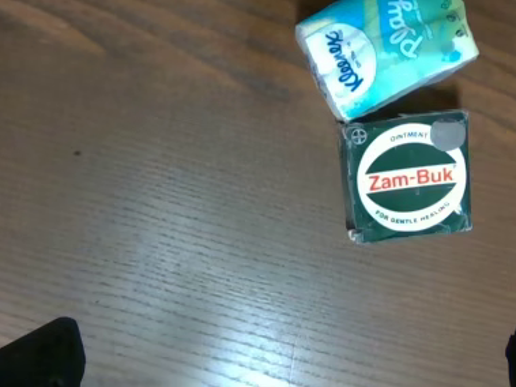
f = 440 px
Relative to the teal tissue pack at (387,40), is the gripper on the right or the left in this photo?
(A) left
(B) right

A

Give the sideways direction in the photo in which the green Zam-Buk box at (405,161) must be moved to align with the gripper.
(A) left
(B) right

A

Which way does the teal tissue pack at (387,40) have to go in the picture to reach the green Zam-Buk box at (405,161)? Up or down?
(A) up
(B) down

B

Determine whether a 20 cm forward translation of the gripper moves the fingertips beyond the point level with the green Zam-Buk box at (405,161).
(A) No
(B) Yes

B

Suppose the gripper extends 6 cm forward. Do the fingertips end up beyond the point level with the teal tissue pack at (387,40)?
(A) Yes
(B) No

B

